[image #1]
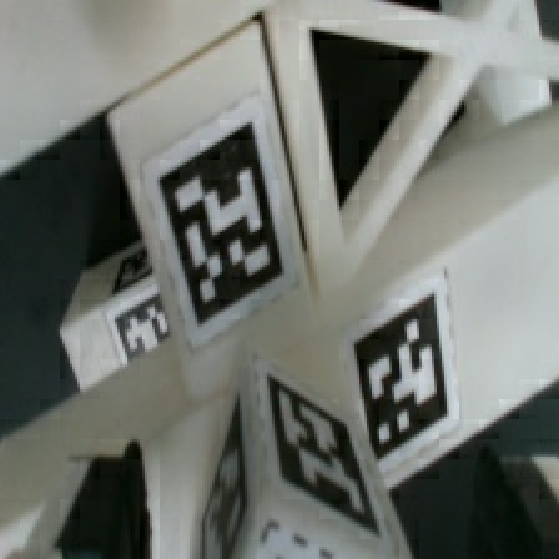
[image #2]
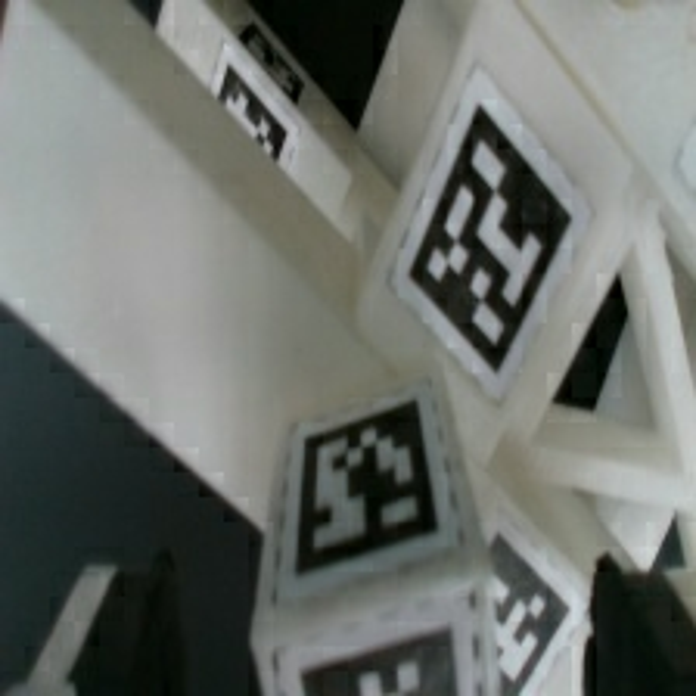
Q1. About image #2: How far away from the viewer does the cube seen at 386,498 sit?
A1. Approximately 6.9cm.

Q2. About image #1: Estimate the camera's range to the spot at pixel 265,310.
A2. Approximately 9.0cm.

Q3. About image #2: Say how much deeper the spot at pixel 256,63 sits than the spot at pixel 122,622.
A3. Approximately 7.3cm.

